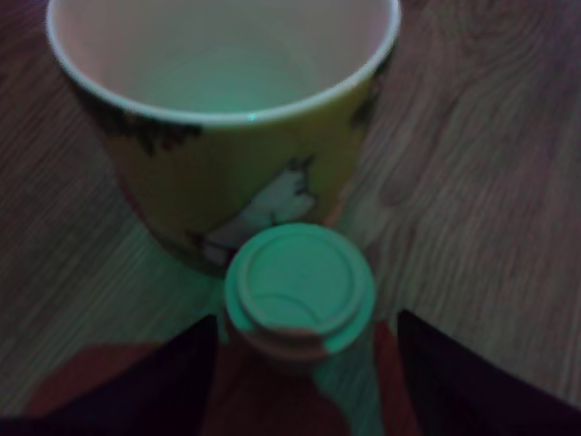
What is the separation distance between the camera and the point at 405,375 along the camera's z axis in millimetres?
118

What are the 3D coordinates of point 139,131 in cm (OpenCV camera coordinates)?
(-3.1, -1.8, 9.5)

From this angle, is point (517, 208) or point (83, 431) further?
point (517, 208)

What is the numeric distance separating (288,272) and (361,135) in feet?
0.131

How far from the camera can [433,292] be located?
0.156m

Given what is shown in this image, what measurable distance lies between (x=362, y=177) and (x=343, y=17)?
0.065 meters

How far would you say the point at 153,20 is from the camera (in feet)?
0.475

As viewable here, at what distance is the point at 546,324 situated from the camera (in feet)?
0.495

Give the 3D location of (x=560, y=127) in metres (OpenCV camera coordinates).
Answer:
(0.114, -0.038, 0.199)

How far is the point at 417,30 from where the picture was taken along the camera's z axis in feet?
0.771

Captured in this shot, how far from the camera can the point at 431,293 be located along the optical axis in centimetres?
15.6

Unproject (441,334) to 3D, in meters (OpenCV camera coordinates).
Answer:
(0.036, 0.028, 0.111)

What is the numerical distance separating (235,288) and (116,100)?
0.050 meters

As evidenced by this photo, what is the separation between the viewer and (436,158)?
7.43 inches

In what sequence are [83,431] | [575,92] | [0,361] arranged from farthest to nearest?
[575,92], [0,361], [83,431]

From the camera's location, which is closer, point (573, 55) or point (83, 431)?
point (83, 431)

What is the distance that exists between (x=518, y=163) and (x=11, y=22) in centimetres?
24.8

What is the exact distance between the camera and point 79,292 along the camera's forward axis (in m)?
0.154

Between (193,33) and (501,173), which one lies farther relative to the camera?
(501,173)

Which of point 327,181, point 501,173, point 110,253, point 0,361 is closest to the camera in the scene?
point 327,181

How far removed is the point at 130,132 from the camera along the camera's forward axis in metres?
0.097

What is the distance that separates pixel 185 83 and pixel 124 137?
0.070 m

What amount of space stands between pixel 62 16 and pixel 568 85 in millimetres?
207
